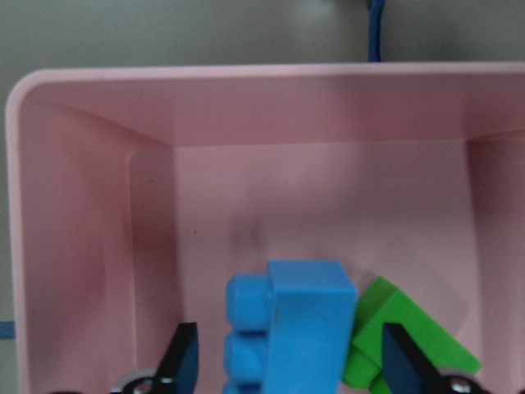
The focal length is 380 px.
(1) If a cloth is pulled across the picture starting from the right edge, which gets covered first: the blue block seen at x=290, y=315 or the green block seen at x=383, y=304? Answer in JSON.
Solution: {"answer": "the green block"}
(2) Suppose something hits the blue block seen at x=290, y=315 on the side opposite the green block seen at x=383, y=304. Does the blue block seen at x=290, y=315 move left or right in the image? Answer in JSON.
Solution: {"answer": "right"}
